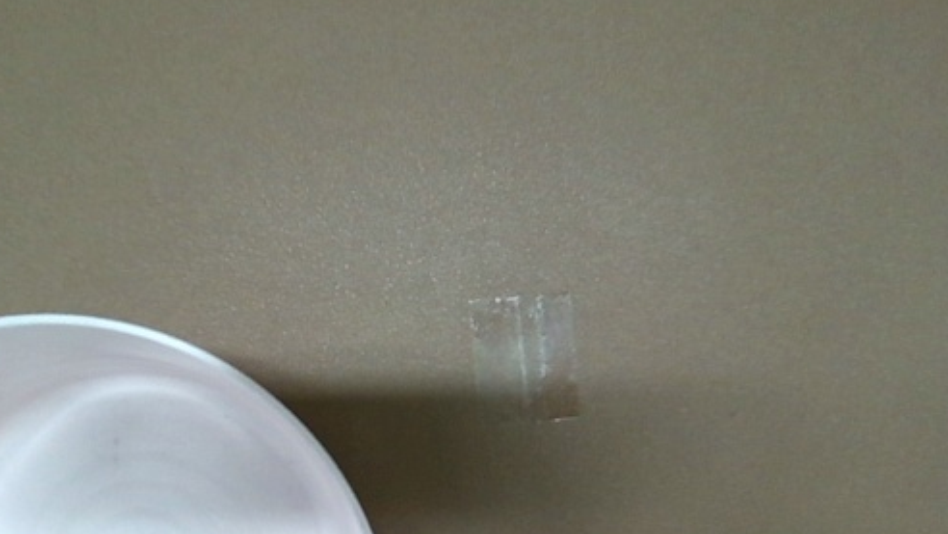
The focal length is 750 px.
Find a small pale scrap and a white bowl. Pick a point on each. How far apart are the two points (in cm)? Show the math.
Small pale scrap: pixel (525, 332), depth ≈ 17.1 cm
White bowl: pixel (49, 509), depth ≈ 16.9 cm
Gap across the image ≈ 11.6 cm
Depth gap = 17.1 - 16.9 = 0.2 cm
Distance = sqrt(gap across the image^2 + depth gap^2) = sqrt(11.6^2 + 0.2^2) = 11.6 cm
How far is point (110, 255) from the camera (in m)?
0.169
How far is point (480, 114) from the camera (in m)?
0.170
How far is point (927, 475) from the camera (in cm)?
17.3
